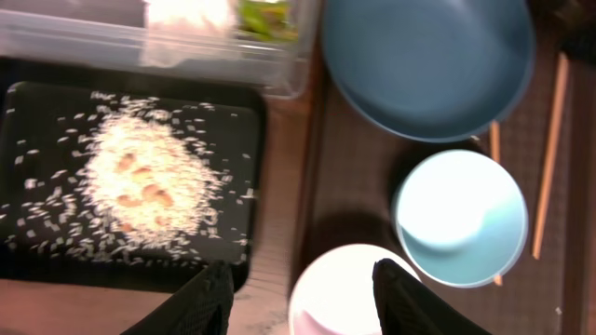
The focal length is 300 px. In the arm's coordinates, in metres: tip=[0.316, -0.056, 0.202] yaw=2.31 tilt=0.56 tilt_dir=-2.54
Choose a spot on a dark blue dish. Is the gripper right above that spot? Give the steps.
Dark blue dish: at (429, 59)
Where the gripper would land: (280, 222)
Error right in the picture ~ 0.159 m
Error up in the picture ~ 0.176 m
Picture right, in the arm's axes = (cos(yaw), sin(yaw)) = (cos(2.31), sin(2.31)) = (-0.674, 0.739)
Picture up, in the arm's axes = (-sin(yaw), cos(yaw)) = (-0.739, -0.674)
Move = error right * picture right + error up * picture up = 0.159 * (-0.674, 0.739) + 0.176 * (-0.739, -0.674) = (-0.237, -0.001) m
Target = tip + move = (0.316, -0.056) + (-0.237, -0.001) = (0.079, -0.057) m
Length of the move = sqrt((-0.237)**2 + (-0.001)**2) = 0.237 m
Lined up (within 0.02 m)? 0.237 >= 0.02, so no
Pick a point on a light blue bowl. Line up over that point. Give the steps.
Light blue bowl: at (460, 212)
Where the gripper would land: (280, 222)
Error right in the picture ~ 0.179 m
Error up in the picture ~ 0.011 m
Picture right, in the arm's axes = (cos(yaw), sin(yaw)) = (cos(2.31), sin(2.31)) = (-0.674, 0.739)
Picture up, in the arm's axes = (-sin(yaw), cos(yaw)) = (-0.739, -0.674)
Move = error right * picture right + error up * picture up = 0.179 * (-0.674, 0.739) + 0.011 * (-0.739, -0.674) = (-0.129, 0.125) m
Target = tip + move = (0.316, -0.056) + (-0.129, 0.125) = (0.187, 0.069) m
Length of the move = sqrt((-0.129)**2 + 0.125**2) = 0.180 m
Lined up to begin with (within 0.02 m)? 0.180 >= 0.02, so no
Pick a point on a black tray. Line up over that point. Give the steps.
Black tray: at (48, 97)
Where the gripper would land: (280, 222)
Error right in the picture ~ -0.233 m
Error up in the picture ~ 0.123 m
Picture right, in the arm's axes = (cos(yaw), sin(yaw)) = (cos(2.31), sin(2.31)) = (-0.674, 0.739)
Picture up, in the arm's axes = (-sin(yaw), cos(yaw)) = (-0.739, -0.674)
Move = error right * picture right + error up * picture up = -0.233 * (-0.674, 0.739) + 0.123 * (-0.739, -0.674) = (0.066, -0.255) m
Target = tip + move = (0.316, -0.056) + (0.066, -0.255) = (0.382, -0.311) m
Length of the move = sqrt(0.066**2 + (-0.255)**2) = 0.263 m
Lined up to begin with (within 0.02 m)? 0.263 >= 0.02, so no
